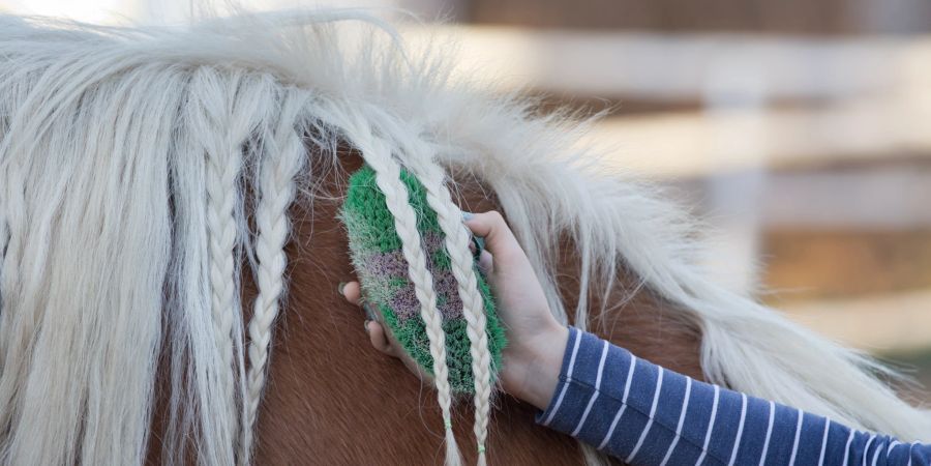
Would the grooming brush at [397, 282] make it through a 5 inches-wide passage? yes
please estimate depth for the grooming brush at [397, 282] 0.889 metres
